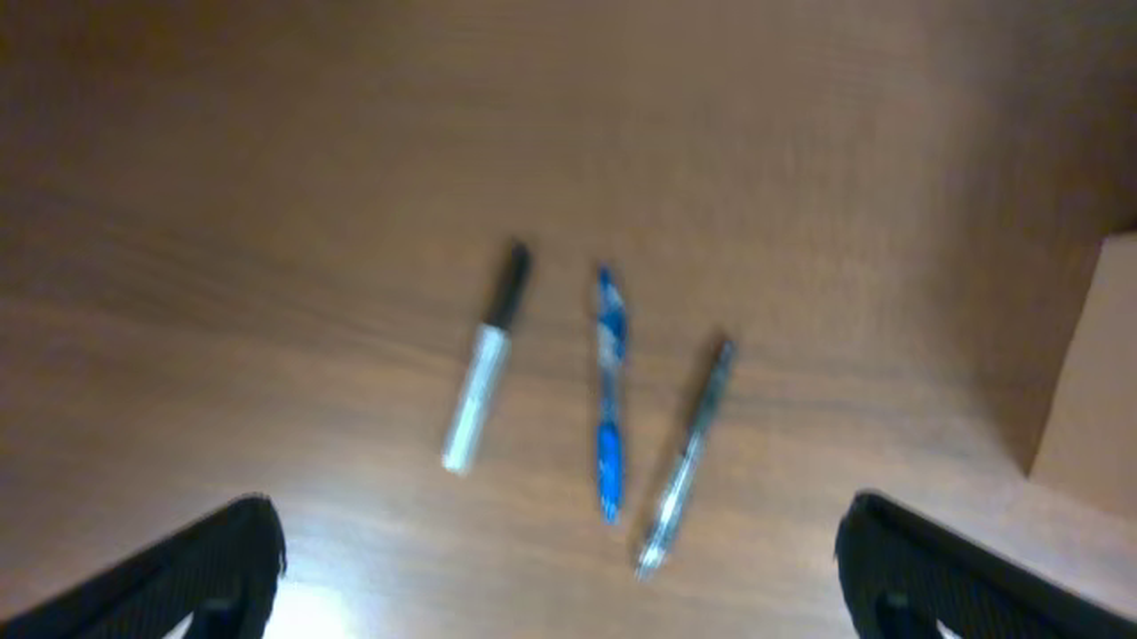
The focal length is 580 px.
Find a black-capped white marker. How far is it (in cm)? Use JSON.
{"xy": [491, 343], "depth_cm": 32.6}
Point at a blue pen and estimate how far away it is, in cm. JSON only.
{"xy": [610, 302], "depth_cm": 32.4}
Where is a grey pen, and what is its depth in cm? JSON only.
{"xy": [672, 499], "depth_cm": 31.8}
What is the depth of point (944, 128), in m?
0.310
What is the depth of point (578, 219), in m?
0.333
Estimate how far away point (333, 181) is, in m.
0.350
